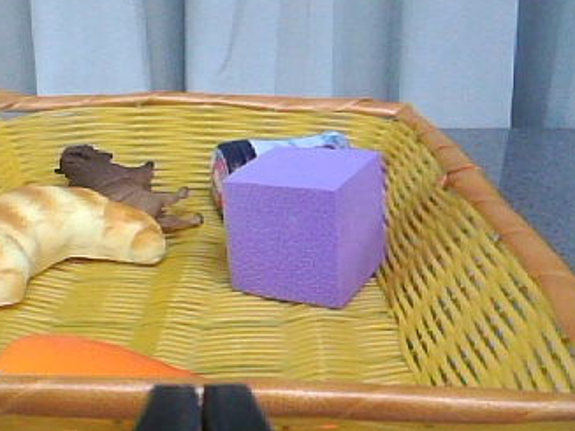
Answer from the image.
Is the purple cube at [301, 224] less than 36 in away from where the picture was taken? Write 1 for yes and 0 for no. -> 1
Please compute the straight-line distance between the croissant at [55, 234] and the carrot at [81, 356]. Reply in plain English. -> In the real scene, the croissant at [55, 234] and the carrot at [81, 356] are separated by 6.0 in, point to point.
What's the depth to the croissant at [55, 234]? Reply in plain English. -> The croissant at [55, 234] lies at roughly 16.4 in from the camera.
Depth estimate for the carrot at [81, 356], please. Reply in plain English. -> Measured from the camera, the carrot at [81, 356] is 10.9 in away.
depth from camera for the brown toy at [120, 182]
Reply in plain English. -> The brown toy at [120, 182] lies at roughly 19.0 in from the camera.
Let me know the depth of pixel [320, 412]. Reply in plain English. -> From where the picture was taken, pixel [320, 412] is about 8.1 in away.
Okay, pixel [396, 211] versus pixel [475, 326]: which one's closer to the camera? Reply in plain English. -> Of the two, pixel [396, 211] and pixel [475, 326], the one nearest the camera is pixel [475, 326].
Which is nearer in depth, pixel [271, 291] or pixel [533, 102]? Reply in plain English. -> From the camera's viewpoint, the closer of pixel [271, 291] and pixel [533, 102] is pixel [271, 291].
